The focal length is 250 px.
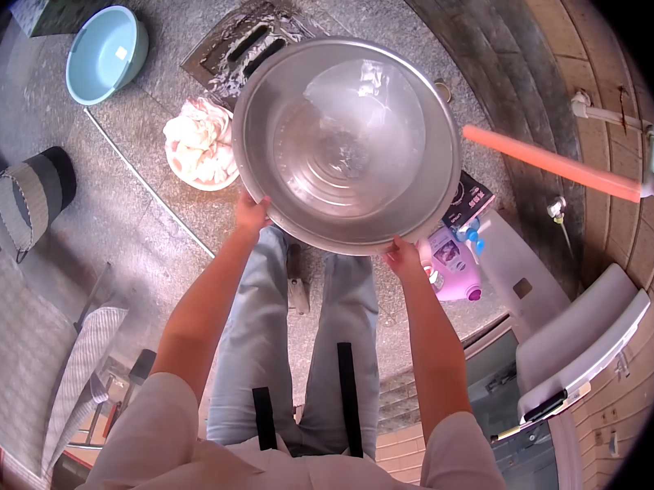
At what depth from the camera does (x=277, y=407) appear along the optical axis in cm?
39.8

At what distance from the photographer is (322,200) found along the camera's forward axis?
70.2cm

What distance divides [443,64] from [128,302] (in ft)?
6.195

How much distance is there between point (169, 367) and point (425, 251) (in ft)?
2.485

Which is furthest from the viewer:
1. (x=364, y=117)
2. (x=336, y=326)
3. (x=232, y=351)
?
(x=364, y=117)

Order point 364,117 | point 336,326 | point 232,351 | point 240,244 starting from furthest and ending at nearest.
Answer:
point 364,117 → point 336,326 → point 232,351 → point 240,244

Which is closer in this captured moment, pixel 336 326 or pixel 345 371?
pixel 345 371

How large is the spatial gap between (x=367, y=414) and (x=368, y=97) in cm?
77.3

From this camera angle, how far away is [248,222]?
1.393ft

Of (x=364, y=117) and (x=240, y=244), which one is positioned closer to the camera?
(x=240, y=244)

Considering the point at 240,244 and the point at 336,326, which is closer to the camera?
the point at 240,244

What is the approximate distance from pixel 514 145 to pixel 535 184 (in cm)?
39.5

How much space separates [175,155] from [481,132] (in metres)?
0.758

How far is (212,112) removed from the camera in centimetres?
56.3

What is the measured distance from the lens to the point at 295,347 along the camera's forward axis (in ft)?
4.292

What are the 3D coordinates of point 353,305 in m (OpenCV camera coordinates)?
(0.066, 0.147, 0.604)

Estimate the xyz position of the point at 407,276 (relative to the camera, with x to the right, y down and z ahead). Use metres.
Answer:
(0.156, 0.059, 0.465)

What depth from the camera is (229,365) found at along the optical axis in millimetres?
438

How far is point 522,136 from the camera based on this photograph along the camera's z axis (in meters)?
0.532

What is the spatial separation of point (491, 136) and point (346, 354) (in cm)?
53.9

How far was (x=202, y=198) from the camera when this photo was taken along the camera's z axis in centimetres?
83.7

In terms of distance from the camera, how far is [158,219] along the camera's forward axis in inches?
33.88

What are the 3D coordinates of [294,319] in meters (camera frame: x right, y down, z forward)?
(-0.159, 0.368, 1.196)
